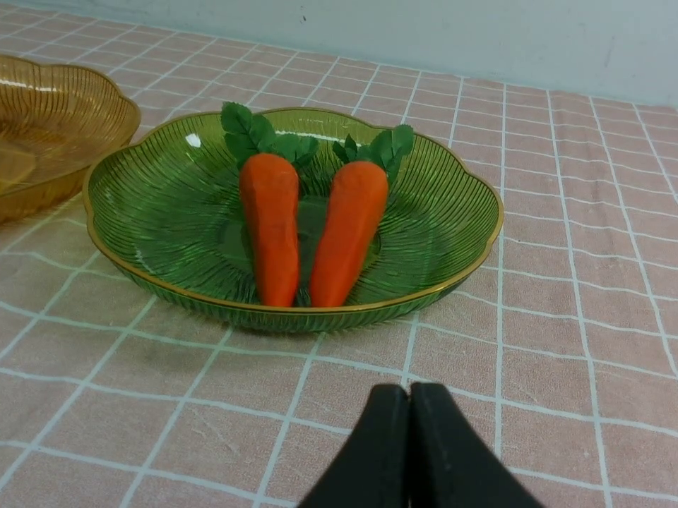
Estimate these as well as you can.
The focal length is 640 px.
**Question:** closer to camera: the green plate at pixel <459, 212> or the spot at <246, 450>? Format: JSON
**Answer:** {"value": "spot at <246, 450>"}

**Question:** closer to camera: the spot at <611, 304> or the spot at <272, 442>? Format: JSON
**Answer:** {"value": "spot at <272, 442>"}

**Question:** closer to camera: the spot at <593, 78> or the spot at <664, 234>? Format: JSON
**Answer:** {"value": "spot at <664, 234>"}

**Question:** closer to camera: the spot at <640, 240> or the spot at <330, 420>? Format: JSON
**Answer:** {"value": "spot at <330, 420>"}

**Question:** From the green plate at pixel <459, 212>, how far is the spot at <593, 78>? Report lengths in m. No need to be exact. Format: JSON
**Answer:** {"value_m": 0.39}

**Question:** Any idea how far the spot at <640, 240> is from the spot at <272, 442>? Report lengths in m. No need to be exact. Format: JSON
**Answer:** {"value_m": 0.32}

